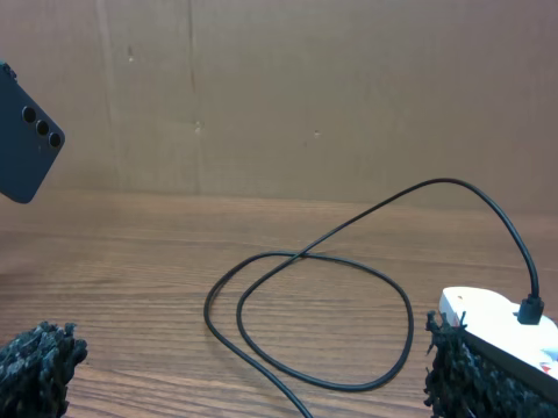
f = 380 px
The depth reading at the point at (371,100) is 56.8 centimetres.
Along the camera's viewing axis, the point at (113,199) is 62.6 centimetres out.
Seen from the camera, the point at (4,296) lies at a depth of 38.9 centimetres.
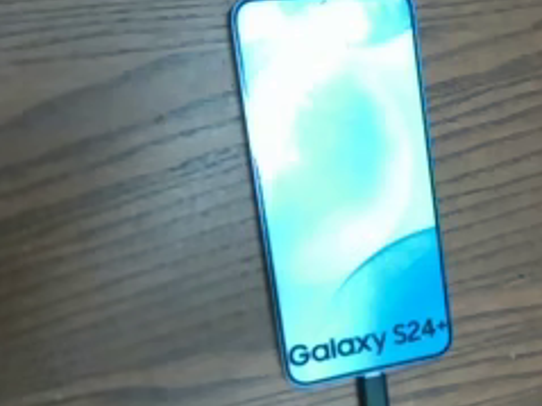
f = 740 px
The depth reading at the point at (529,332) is 33.1 centimetres.
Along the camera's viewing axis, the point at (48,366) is 29.6 centimetres out.
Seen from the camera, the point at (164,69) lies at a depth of 29.9 centimetres.
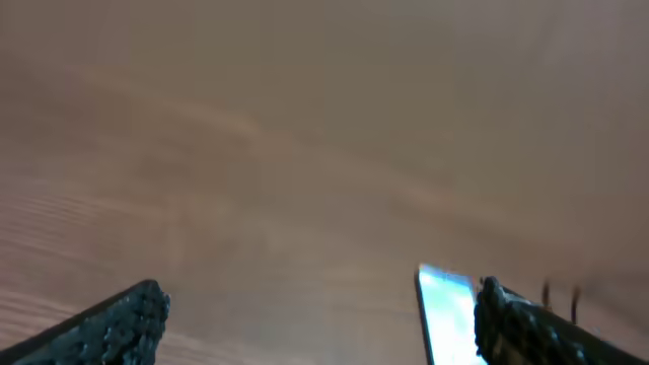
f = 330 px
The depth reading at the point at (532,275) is 49.3 centimetres.
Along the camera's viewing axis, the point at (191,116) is 51.6 centimetres out.
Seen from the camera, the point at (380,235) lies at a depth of 44.7 centimetres.
